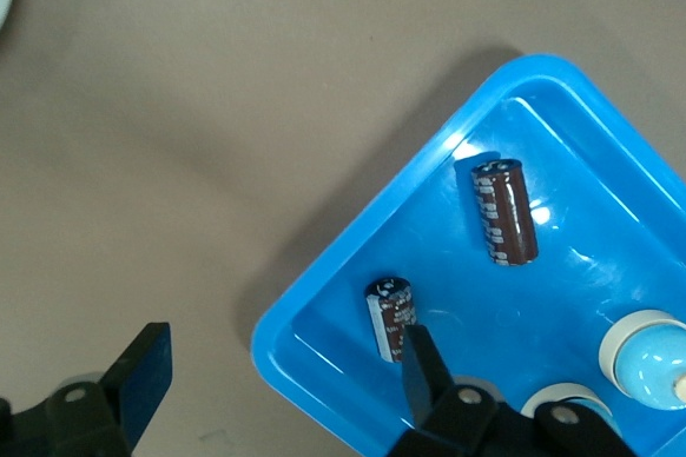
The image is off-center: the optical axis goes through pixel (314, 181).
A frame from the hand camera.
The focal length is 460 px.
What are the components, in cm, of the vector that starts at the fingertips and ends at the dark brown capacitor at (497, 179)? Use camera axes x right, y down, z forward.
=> 11.8, -6.3, 10.3
